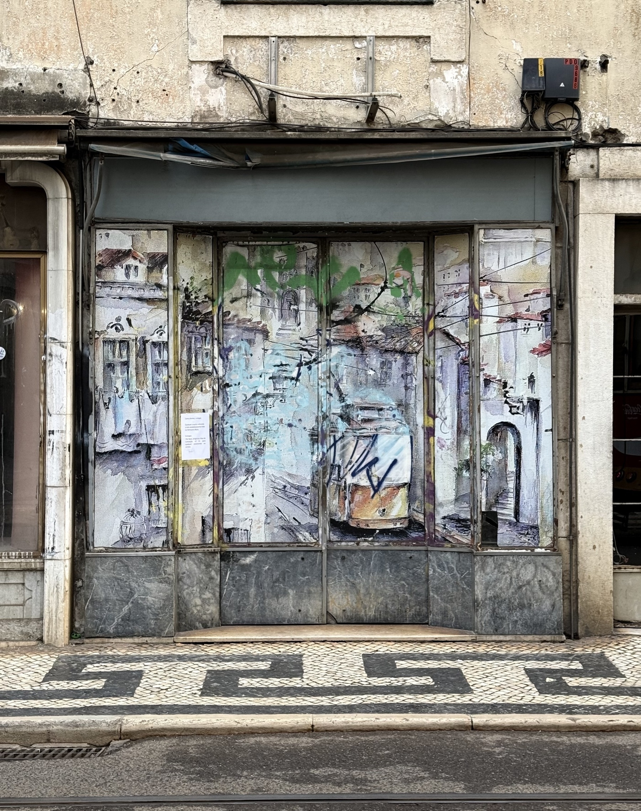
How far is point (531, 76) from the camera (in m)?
8.477
